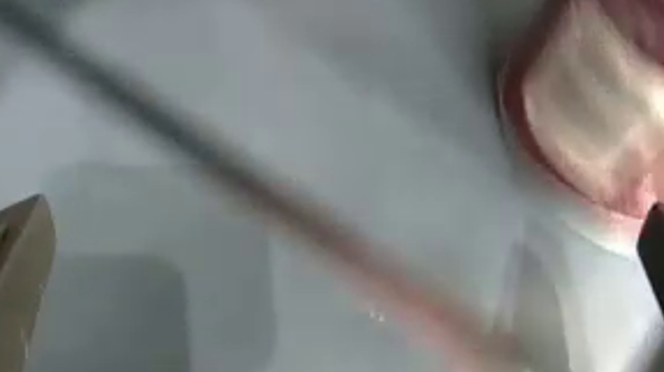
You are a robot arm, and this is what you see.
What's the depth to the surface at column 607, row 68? Around 131 mm.
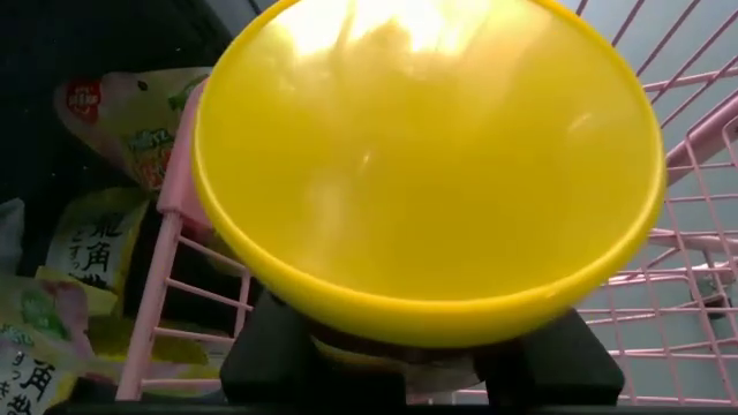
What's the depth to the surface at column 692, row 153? Around 319 mm.
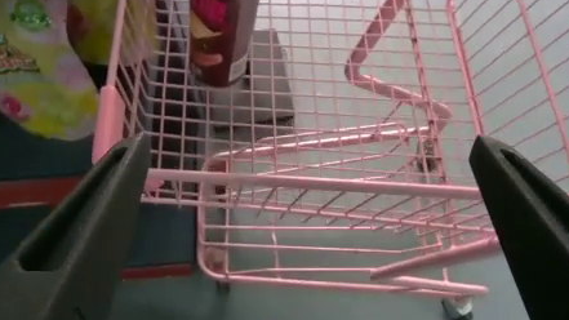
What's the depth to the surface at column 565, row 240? Around 82 mm.
